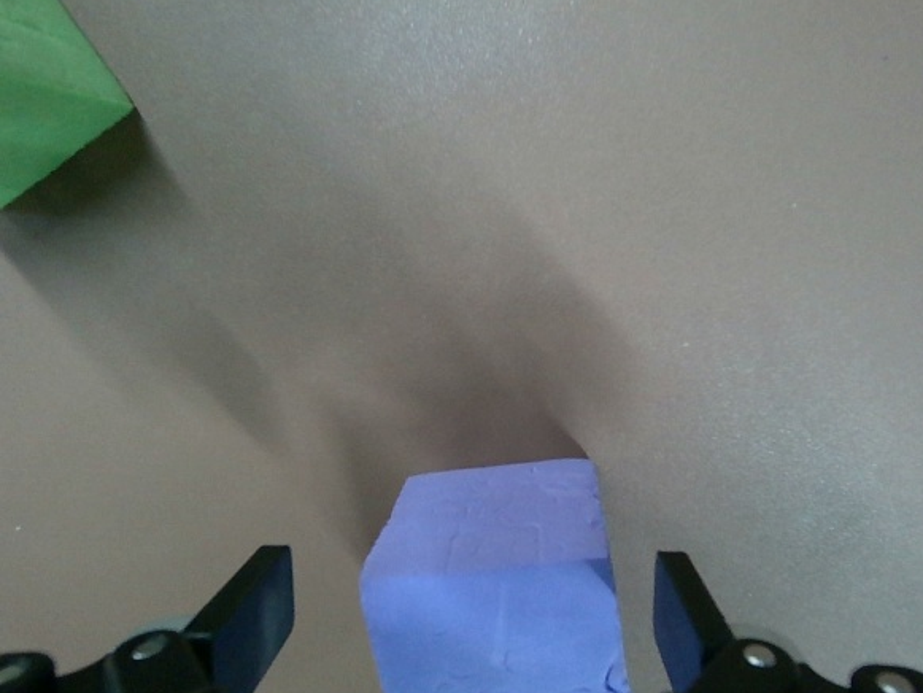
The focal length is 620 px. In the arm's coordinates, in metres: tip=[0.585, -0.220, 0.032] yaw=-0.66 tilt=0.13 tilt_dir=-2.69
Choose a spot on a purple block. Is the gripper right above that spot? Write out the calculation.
Purple block: at (494, 598)
Where the gripper would land: (474, 581)
Offset right in the picture ≈ 0.008 m
Offset up in the picture ≈ 0.011 m (measured in the arm's xy plane; from this camera angle, the point appears below the landing spot)
Picture right, in the arm's axes = (cos(yaw), sin(yaw)) = (cos(-0.66), sin(-0.66)) = (0.790, -0.613)
Picture up, in the arm's axes = (-sin(yaw), cos(yaw)) = (0.613, 0.790)
Move = offset right × picture right + offset up × picture up = 0.008 × (0.790, -0.613) + 0.011 × (0.613, 0.790) = (0.013, 0.004) m
Goal = tip + move = (0.585, -0.220) + (0.013, 0.004) = (0.598, -0.216) m
Length of the move = √(0.013² + 0.004²) = 0.014 m
Lined up (within 0.02 m)? 0.014 < 0.02, so yes
